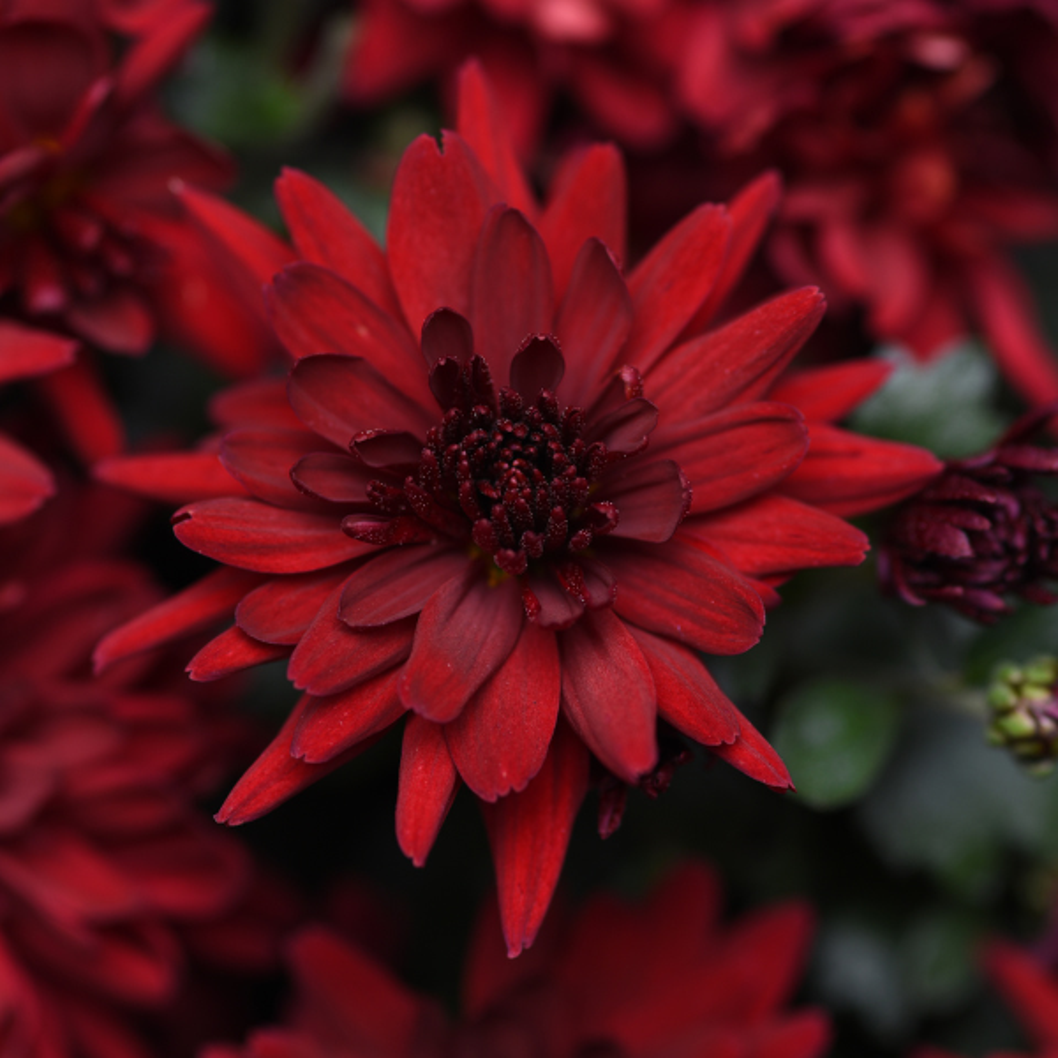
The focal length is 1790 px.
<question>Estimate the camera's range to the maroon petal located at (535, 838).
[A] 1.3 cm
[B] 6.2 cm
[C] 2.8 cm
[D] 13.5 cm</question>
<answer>D</answer>
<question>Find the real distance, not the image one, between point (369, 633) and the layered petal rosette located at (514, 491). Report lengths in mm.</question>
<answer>15 mm</answer>
